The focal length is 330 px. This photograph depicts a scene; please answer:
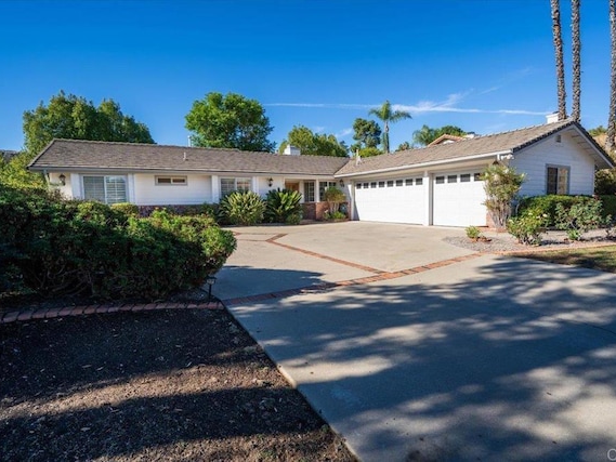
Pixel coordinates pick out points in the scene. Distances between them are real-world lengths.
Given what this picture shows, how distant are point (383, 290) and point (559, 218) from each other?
9.01 m

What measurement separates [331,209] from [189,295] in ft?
53.5

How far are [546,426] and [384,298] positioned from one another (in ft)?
8.93

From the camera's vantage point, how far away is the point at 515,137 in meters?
12.6

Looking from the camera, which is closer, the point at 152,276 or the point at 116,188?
the point at 152,276

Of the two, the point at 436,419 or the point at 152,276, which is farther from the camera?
the point at 152,276

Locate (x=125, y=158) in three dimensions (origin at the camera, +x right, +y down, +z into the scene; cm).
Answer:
(-904, -360, 1683)

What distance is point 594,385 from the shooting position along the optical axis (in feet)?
7.97

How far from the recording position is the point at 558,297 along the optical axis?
4.51 m

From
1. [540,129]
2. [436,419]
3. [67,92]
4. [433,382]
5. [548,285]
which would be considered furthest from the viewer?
[67,92]

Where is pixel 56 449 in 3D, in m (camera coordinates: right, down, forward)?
(-1.39, 1.21, 1.89)

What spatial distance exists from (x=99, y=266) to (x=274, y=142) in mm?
38959

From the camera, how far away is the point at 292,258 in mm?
8076

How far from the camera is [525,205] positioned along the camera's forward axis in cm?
1188

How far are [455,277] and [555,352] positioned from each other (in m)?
2.79

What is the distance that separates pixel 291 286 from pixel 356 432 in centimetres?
351

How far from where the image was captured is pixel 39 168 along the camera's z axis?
1432 cm

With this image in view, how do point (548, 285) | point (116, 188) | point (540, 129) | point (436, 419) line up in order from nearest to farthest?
point (436, 419) → point (548, 285) → point (540, 129) → point (116, 188)

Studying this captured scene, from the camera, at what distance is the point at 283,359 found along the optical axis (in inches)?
117

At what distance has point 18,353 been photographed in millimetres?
2917

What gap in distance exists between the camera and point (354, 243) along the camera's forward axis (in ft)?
33.2

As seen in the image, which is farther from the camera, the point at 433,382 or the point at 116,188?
the point at 116,188

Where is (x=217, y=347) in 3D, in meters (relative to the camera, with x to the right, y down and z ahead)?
(-0.86, 1.12, 3.22)
